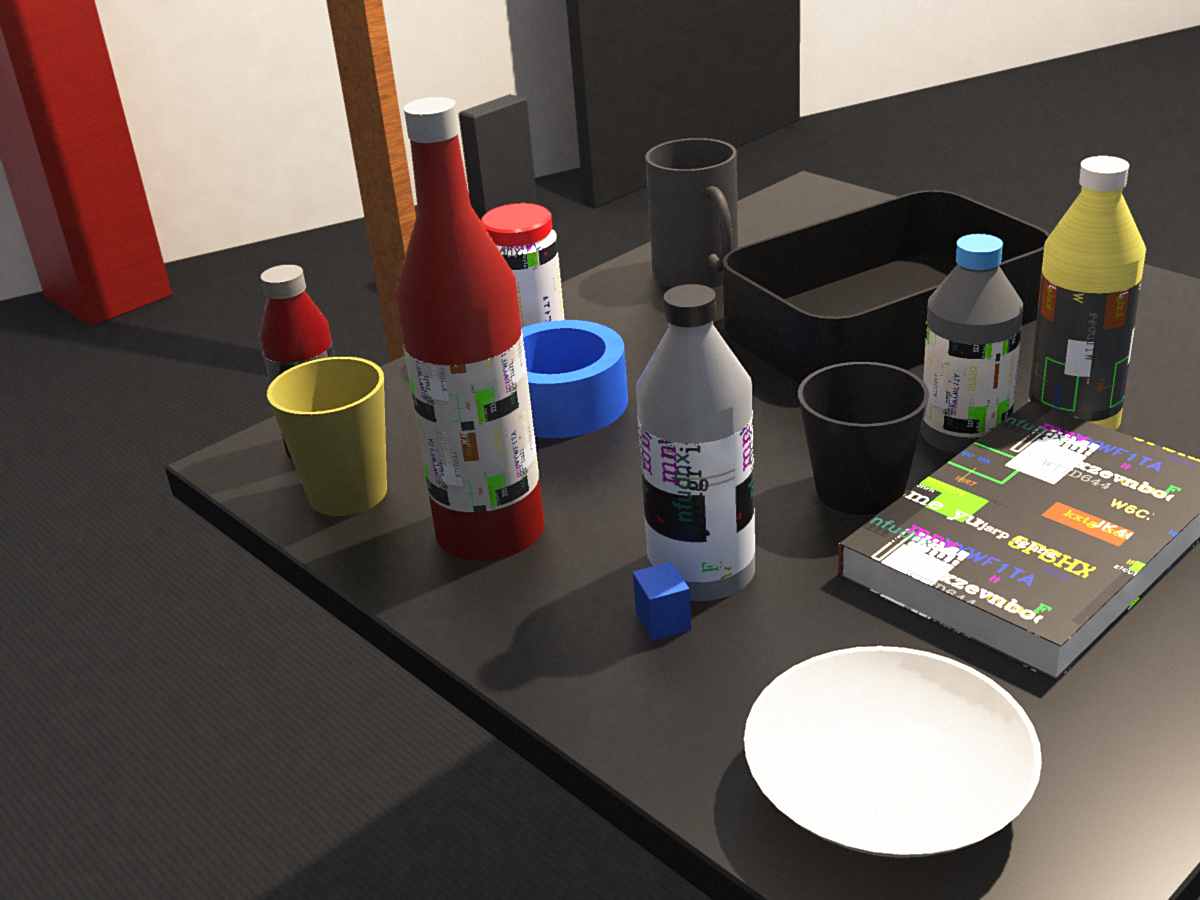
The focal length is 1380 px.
When the bin at pixel (863, 279) and the cup at pixel (335, 437) are compared by distance to the camera, the closer is the cup.
The distance from the camera to the bowl at pixel (892, 751) is 75 cm.
The distance between the lens and the spot at (1173, 517) is 87 cm.
